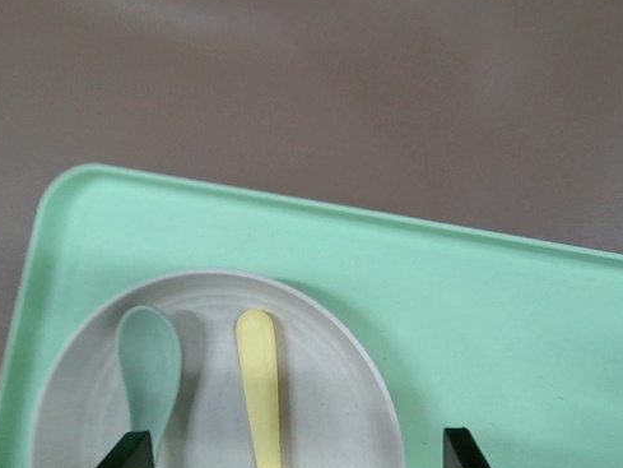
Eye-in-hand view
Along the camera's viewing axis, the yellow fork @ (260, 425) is 0.258 m out.
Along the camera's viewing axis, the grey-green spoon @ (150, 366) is 0.260 m out.
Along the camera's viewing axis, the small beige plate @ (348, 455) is 0.257 m out.
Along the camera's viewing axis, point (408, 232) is 0.270 m out.
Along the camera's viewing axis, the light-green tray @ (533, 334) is 0.252 m out.
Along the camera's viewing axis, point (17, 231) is 0.315 m out.
